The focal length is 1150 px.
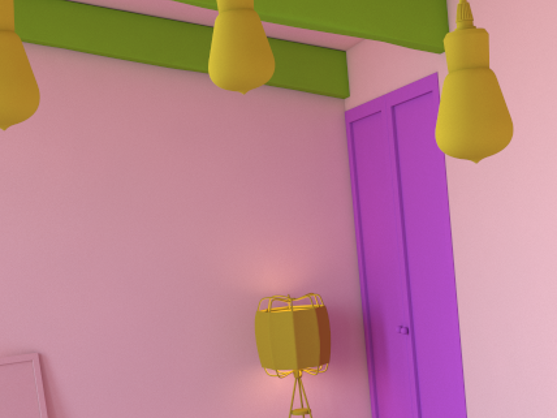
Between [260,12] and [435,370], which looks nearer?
[260,12]

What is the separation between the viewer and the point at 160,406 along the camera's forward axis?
7127 millimetres

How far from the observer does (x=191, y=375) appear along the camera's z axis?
23.5 ft

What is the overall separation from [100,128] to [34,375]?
1578 mm

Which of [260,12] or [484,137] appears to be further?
[260,12]

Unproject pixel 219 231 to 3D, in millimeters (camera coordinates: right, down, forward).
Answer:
(-372, 139, 7235)

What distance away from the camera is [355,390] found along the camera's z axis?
7387 mm

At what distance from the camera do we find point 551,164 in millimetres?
4665

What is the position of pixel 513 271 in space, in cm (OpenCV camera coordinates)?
(100, 27, 509)

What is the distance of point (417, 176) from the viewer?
6253mm

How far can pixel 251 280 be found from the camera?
727cm

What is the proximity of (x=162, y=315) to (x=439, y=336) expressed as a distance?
1.86 metres

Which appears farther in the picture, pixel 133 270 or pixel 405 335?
pixel 133 270

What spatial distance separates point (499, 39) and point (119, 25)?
274 centimetres

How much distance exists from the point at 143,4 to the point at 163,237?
4.65 ft

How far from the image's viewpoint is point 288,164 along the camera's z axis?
7.34 metres

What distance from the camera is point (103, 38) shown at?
699 cm

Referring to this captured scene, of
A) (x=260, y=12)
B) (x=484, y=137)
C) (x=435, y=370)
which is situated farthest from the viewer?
(x=435, y=370)

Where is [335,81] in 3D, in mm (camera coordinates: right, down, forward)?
(339, -780, 7279)

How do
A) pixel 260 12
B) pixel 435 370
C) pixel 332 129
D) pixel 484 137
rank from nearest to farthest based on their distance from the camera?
pixel 484 137
pixel 260 12
pixel 435 370
pixel 332 129

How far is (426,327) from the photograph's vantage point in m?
6.31

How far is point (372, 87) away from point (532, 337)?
230 centimetres

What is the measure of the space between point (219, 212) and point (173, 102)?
742 mm
